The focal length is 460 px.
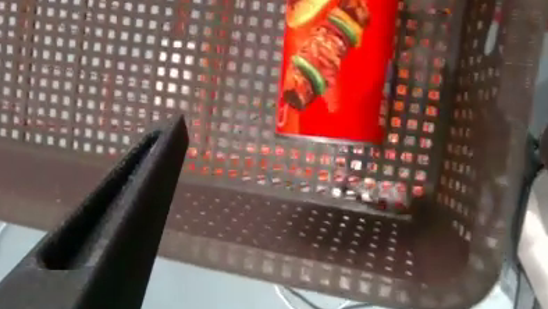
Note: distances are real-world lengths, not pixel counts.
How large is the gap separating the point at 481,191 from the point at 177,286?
106.0 cm

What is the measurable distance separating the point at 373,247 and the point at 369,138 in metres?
0.06

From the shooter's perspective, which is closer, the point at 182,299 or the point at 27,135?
the point at 27,135

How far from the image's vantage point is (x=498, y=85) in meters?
0.22

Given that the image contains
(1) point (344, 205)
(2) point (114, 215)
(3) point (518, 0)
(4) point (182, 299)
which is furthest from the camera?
(4) point (182, 299)

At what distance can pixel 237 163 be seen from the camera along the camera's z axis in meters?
0.33

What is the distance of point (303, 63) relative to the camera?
0.26 meters

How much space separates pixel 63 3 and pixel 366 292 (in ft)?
1.02

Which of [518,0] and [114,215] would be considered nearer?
[114,215]

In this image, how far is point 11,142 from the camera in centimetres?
38.3

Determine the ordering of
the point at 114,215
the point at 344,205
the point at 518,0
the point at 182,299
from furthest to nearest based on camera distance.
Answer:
the point at 182,299 → the point at 344,205 → the point at 518,0 → the point at 114,215

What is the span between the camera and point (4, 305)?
0.258 ft

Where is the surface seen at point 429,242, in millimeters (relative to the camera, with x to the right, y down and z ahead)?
(92, 52, 261)

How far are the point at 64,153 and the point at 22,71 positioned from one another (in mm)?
77

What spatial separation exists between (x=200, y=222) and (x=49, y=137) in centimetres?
16.8

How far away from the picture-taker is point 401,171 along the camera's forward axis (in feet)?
0.98

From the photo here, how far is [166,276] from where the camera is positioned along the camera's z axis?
3.832ft

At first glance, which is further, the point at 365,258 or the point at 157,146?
the point at 365,258

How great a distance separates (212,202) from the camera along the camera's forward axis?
306mm

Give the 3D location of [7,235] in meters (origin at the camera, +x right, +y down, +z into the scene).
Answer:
(-0.739, 0.230, 1.399)

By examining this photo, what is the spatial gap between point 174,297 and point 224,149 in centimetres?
93.8

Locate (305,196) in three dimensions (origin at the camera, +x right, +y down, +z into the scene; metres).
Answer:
(0.023, 0.029, 0.316)

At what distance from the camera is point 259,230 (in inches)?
10.74
